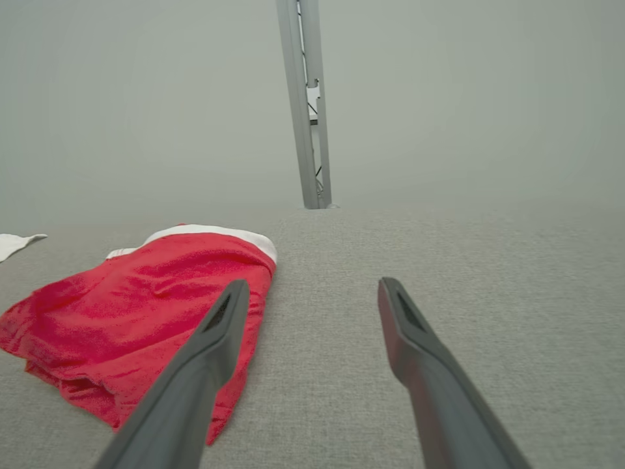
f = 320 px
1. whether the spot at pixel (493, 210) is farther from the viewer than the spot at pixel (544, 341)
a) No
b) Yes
b)
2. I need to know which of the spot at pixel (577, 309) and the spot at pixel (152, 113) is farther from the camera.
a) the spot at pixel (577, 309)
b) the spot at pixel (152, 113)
b)
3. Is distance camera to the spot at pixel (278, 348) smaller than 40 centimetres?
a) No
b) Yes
b)
